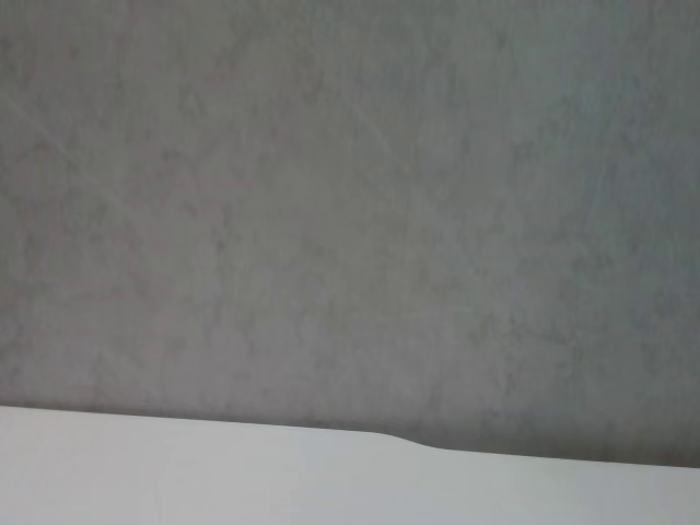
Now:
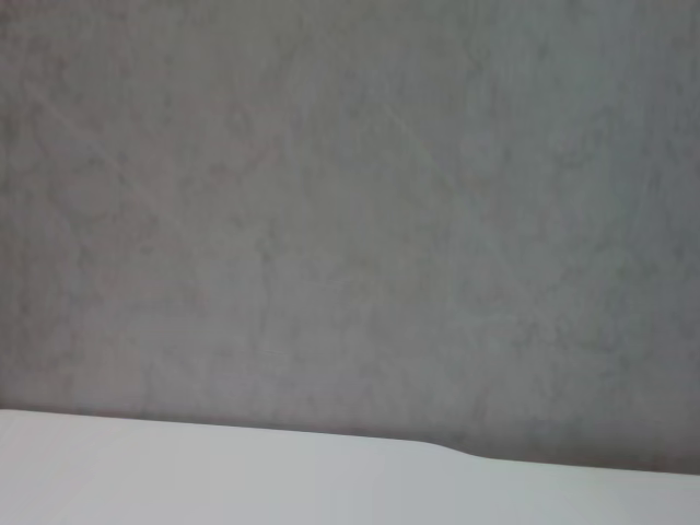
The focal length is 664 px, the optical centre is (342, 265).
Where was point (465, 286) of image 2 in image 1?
[421, 277]
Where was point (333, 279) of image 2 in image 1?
[289, 270]
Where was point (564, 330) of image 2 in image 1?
[519, 323]
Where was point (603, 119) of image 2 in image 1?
[559, 113]
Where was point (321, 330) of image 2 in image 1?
[276, 321]
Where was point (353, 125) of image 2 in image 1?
[310, 113]
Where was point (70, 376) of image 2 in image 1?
[17, 367]
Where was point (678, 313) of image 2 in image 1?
[630, 306]
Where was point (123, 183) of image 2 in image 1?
[71, 168]
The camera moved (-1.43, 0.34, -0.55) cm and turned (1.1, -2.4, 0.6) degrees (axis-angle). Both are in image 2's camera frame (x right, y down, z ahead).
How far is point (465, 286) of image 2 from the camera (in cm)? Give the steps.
Same point in image 1: (421, 277)
Lens distortion: small
Without the rotation = (421, 277) rotated by (-1.1, 2.4, -0.6) degrees = (450, 289)
Disparity in x = 450 - 465 = -15 px
Pixels from centre = 450 - 342 = 108 px
Depth = (focal length * move right - pixels from centre * move ahead) / disparity = (664 * (-1.43) - 108 * (-0.55)) / (-15) = (-949.52 - (-59.4)) / (-15) = -890.12 / (-15) = 59.3 cm
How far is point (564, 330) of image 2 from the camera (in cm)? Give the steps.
Same point in image 1: (519, 323)
Lens distortion: small
Without the rotation = (519, 323) rotated by (-1.1, 2.4, -0.6) degrees = (550, 335)
Disparity in x = 550 - 564 = -14 px
Pixels from centre = 550 - 342 = 208 px
Depth = (focal length * move right - pixels from centre * move ahead) / disparity = (664 * (-1.43) - 208 * (-0.55)) / (-14) = (-949.52 - (-114.4)) / (-14) = -835.12 / (-14) = 59.7 cm
